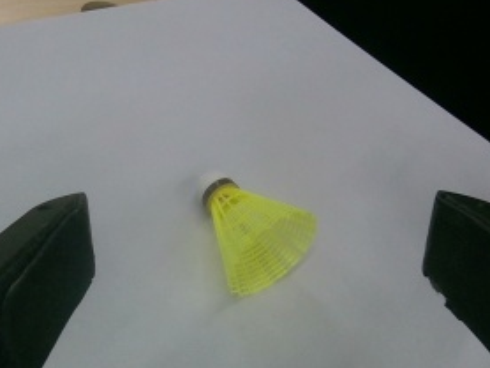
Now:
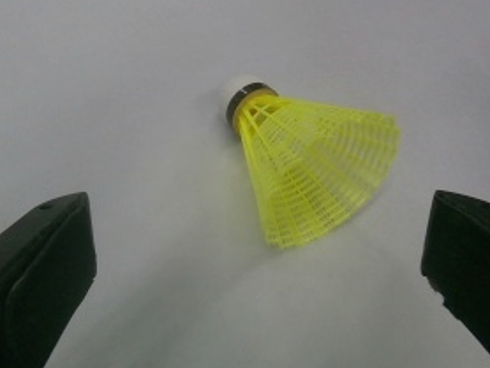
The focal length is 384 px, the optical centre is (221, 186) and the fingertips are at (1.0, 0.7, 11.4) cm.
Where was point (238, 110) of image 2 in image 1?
[211, 197]
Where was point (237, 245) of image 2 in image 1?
[208, 294]
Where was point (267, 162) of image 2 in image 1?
[230, 234]
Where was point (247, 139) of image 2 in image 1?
[217, 221]
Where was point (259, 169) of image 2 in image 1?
[225, 238]
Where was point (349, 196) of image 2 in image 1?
[287, 258]
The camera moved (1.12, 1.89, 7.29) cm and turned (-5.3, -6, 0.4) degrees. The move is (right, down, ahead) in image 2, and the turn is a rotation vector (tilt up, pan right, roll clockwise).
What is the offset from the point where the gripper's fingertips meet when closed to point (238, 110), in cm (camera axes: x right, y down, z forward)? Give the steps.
In image 1: (211, 197)
Lens distortion: small
With the camera's turn undone = (211, 197) rotated by (5.3, 6, -0.4) degrees = (251, 161)
Parallax in y = 161 - 110 = 51 px
Pixels from centre = 161 - 186 = -25 px
Depth = (focal length · move down - pixels from centre · move ahead) / parallax = (384 · 1.89 - (-25) · 7.29) / 51 = (725.76 - (-182.25)) / 51 = 908.01 / 51 = 17.8 cm
Right of the camera = (x - centre x) · depth / focal length = (238 - 221) · 17.8 / 384 = 0.8 cm
Down from the camera = (y - centre y) · depth / focal length = (110 - 186) · 17.8 / 384 = -3.5 cm
Offset = (right, down, depth) - fingertips = (0.8, -3.5, 17.8) - (1.0, 0.7, 11.4) = (-0.2, -4.2, 6.4) cm
If I closed now, would that point be between the fingertips? no
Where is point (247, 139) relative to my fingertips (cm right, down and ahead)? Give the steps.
In image 1: (217, 221)
Lens distortion: small
With the camera's turn undone = (217, 221) rotated by (5.3, 6, -0.4) degrees = (257, 185)
Parallax in y = 185 - 139 = 46 px
Pixels from centre = 185 - 186 = -1 px
Depth = (focal length · move down - pixels from centre · move ahead) / parallax = (384 · 1.89 - (-1) · 7.29) / 46 = (725.76 - (-7.29)) / 46 = 733.05 / 46 = 15.9 cm
Right of the camera = (x - centre x) · depth / focal length = (247 - 221) · 15.9 / 384 = 1.1 cm
Down from the camera = (y - centre y) · depth / focal length = (139 - 186) · 15.9 / 384 = -1.9 cm
Offset = (right, down, depth) - fingertips = (1.1, -1.9, 15.9) - (1.0, 0.7, 11.4) = (0.1, -2.6, 4.5) cm
If I closed now, would that point be between the fingertips? no
